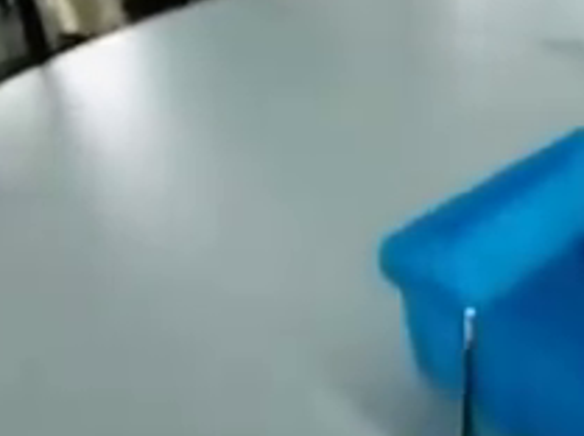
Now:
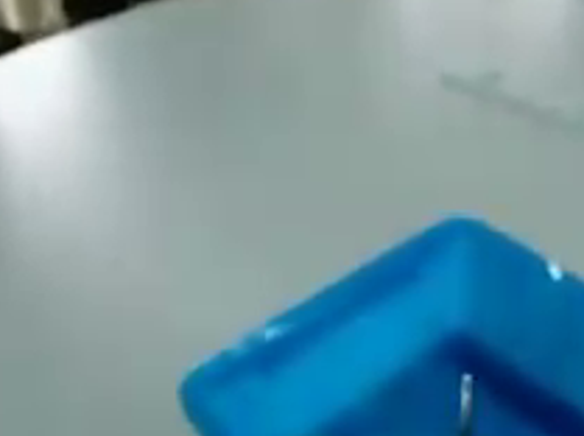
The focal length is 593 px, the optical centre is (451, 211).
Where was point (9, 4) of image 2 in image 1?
[65, 9]
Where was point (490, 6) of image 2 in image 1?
out of view
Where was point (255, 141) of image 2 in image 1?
[373, 95]
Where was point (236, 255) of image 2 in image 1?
[376, 185]
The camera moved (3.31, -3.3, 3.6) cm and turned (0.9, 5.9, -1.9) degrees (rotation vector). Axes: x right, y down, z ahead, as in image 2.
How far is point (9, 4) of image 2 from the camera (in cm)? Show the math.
Match in image 1: (65, 9)
Lens distortion: too large to triangulate
Estimated depth ≈ 214.2 cm
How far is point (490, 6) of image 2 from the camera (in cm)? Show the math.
Match in image 1: out of view, so can't triangulate
Estimated depth ≈ 64.1 cm
